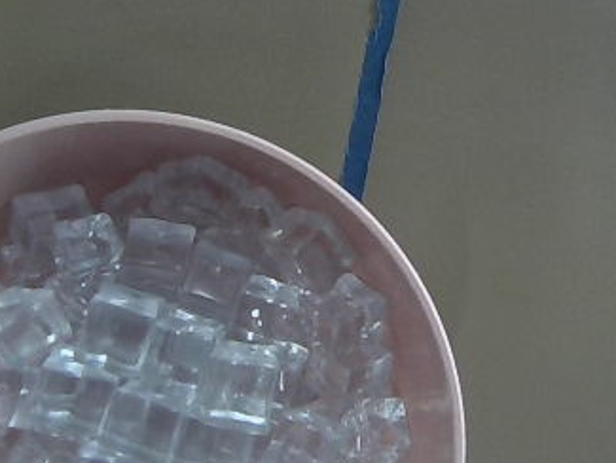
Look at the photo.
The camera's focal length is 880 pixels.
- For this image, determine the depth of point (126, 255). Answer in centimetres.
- 31.3 centimetres
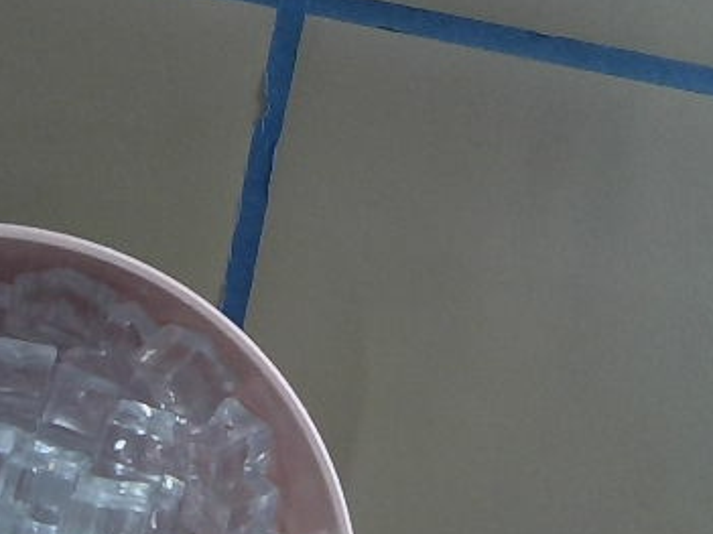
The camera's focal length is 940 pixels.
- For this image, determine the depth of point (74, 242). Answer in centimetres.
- 23.8 centimetres
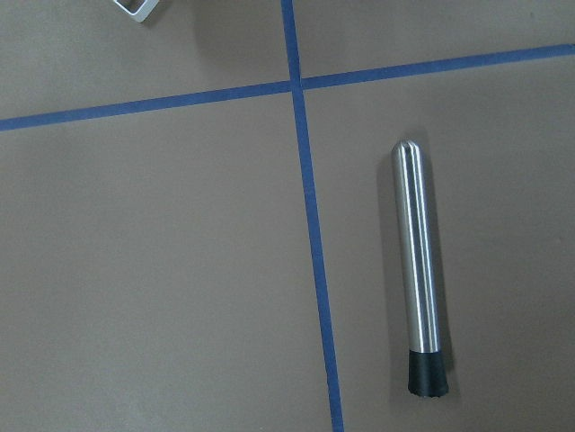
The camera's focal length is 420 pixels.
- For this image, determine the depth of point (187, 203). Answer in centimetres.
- 36.6 centimetres
